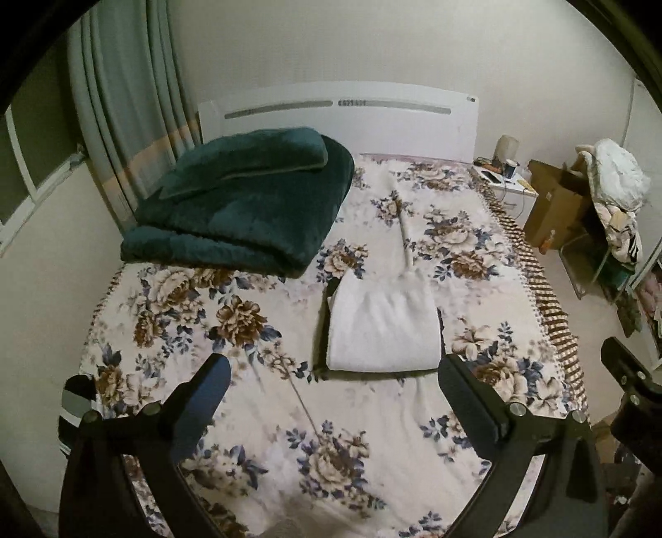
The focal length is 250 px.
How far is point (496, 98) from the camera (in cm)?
103.5
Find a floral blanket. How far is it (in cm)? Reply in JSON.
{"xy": [346, 455], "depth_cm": 43.1}
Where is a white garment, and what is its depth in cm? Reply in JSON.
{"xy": [384, 322], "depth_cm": 53.5}
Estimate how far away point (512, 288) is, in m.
0.677
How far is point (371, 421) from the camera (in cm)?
47.5
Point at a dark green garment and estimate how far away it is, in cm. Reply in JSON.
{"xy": [267, 224], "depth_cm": 68.9}
